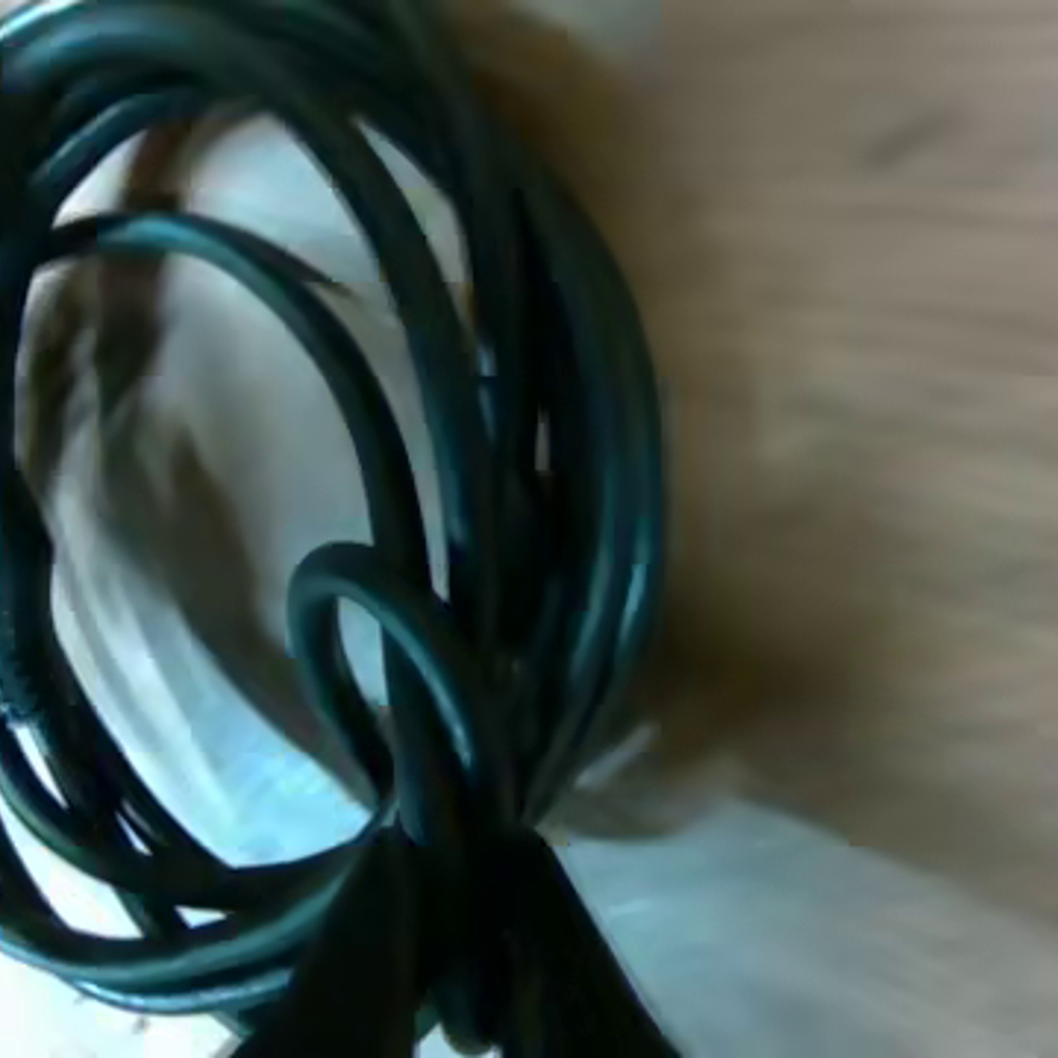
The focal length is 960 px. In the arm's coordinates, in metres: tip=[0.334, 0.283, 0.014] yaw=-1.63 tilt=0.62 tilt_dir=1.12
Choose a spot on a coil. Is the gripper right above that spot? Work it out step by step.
Coil: at (606, 442)
Spot straight below the gripper: (576, 782)
Error right in the image ≈ 0.009 m
Error up in the image ≈ 0.044 m
Image right, in the arm's axes = (cos(yaw), sin(yaw)) = (cos(-1.63), sin(-1.63)) = (-0.059, -0.998)
Image up, in the arm's axes = (-sin(yaw), cos(yaw)) = (0.998, -0.059)
Move = error right × image right + error up × image up = 0.009 × (-0.059, -0.998) + 0.044 × (0.998, -0.059) = (0.043, -0.012) m
Goal = tip + move = (0.334, 0.283) + (0.043, -0.012) = (0.377, 0.271) m
Distance to move = √(0.043² + (-0.012)²) = 0.045 m
Lined up (within 0.02 m)? 0.045 ≥ 0.02, so no
